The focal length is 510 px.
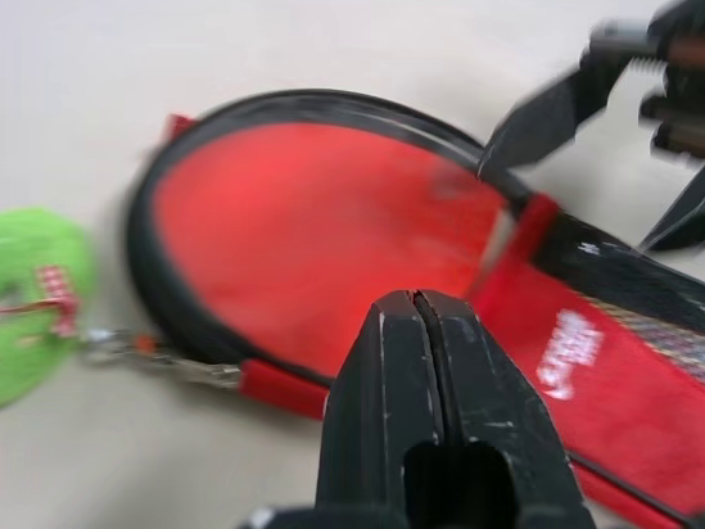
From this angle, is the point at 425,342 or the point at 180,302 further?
the point at 180,302

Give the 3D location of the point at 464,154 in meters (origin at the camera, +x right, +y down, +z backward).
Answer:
(0.057, -0.056, -0.258)

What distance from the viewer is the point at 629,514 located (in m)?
0.152

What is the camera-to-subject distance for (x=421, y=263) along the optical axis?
210 millimetres

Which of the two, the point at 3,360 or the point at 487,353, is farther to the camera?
the point at 3,360

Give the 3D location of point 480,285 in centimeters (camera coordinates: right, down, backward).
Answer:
(5.0, 0.8, -19.6)

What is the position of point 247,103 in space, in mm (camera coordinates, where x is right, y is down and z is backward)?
(-50, -76, -241)

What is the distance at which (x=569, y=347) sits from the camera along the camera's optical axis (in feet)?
0.595

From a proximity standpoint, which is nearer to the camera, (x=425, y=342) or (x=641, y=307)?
(x=425, y=342)

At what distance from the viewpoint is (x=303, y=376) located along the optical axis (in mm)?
154

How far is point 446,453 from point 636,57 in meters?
0.188

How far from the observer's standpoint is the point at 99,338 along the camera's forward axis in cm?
16.8

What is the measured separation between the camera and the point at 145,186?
0.632 feet

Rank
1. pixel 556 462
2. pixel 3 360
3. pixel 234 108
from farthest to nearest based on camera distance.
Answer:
pixel 234 108
pixel 3 360
pixel 556 462

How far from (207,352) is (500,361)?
113mm

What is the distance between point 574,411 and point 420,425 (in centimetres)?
13.1

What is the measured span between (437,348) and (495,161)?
137 millimetres

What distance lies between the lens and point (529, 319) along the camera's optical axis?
0.184m

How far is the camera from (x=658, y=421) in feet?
0.550

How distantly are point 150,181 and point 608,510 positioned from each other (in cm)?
19.4

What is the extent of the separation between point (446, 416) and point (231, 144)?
193mm

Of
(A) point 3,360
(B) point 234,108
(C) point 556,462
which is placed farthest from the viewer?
(B) point 234,108

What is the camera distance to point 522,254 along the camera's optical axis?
0.207 meters
